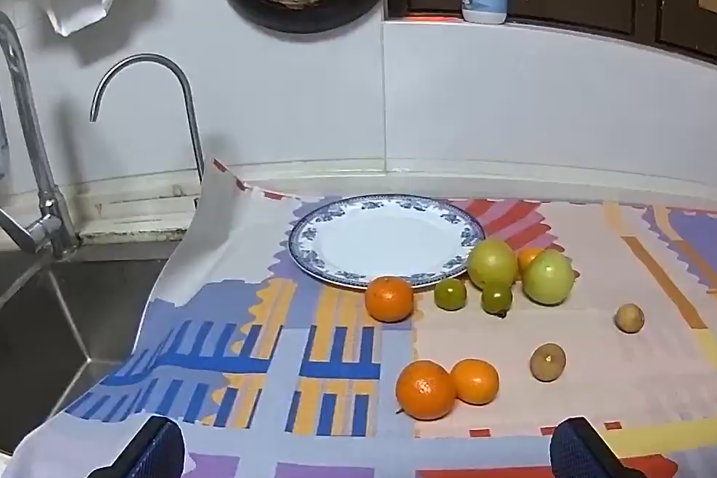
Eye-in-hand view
If you set aside whichever of the tap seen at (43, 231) and the orange fruit seen at (427, 395) is farther from the camera, is the orange fruit seen at (427, 395) what remains?
Yes.
If a tape measure were stretched from the orange fruit seen at (427, 395) to the tap, which way would it unroll in the image, left or right?
Left.
Would nudging the orange fruit seen at (427, 395) rightward in the camera's view give it more room from the tap?
Yes.
